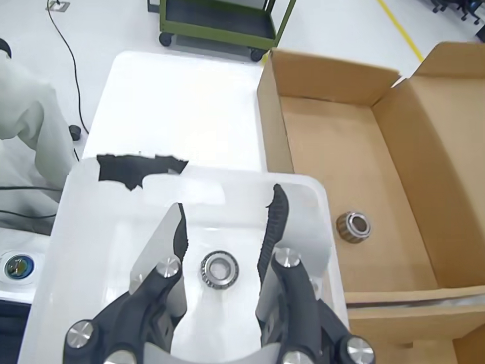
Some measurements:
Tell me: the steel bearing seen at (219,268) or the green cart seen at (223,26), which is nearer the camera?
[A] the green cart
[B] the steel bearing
[B]

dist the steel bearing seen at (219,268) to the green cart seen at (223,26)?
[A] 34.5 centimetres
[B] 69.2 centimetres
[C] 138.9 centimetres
[C]

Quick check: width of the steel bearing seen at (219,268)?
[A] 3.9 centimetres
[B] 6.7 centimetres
[A]

